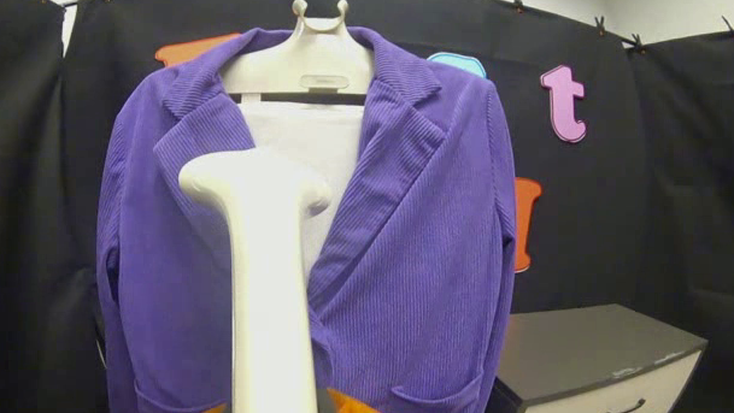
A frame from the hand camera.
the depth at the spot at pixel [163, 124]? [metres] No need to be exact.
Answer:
That's 0.36 metres.
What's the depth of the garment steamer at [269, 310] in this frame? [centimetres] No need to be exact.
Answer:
Somewhere near 13 centimetres.
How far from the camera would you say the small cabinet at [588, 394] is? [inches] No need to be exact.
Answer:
The small cabinet at [588, 394] sits about 17 inches away.
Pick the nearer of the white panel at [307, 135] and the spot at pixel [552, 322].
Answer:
Pretty sure it's the white panel at [307, 135].
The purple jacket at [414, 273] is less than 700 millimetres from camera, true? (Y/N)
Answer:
Y.
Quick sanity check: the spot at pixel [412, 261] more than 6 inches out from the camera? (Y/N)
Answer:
Y.
